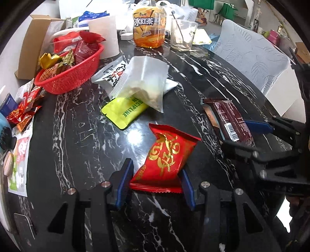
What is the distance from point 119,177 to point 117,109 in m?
0.10

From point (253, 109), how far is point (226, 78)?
0.11 m

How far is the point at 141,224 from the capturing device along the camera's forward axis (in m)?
0.09

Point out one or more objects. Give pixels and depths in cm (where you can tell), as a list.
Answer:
- cardboard box (33, 44)
- white chair (257, 64)
- iced tea bottle (149, 27)
- yellow-green packet (126, 112): 15.7 cm
- glass jar (183, 34)
- red basket (75, 72): 15.3 cm

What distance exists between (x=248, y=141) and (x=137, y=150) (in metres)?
0.14

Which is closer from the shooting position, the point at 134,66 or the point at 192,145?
the point at 192,145

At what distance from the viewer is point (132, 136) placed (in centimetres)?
14.6

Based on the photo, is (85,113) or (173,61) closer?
(85,113)

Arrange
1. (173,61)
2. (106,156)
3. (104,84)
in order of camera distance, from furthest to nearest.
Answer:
(173,61) → (104,84) → (106,156)

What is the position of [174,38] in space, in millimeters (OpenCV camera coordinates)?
(65, -292, 289)

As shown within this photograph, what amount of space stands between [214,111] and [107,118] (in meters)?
0.16

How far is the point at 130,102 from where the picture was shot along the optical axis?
164 mm

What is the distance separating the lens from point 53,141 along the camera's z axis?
0.435ft

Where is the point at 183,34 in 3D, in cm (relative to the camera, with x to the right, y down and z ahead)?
(8.8, -29.6, 26.8)

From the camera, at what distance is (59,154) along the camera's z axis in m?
0.12

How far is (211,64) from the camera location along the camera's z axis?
280mm

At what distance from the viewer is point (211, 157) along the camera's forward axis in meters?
0.14

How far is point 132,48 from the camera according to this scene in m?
0.31
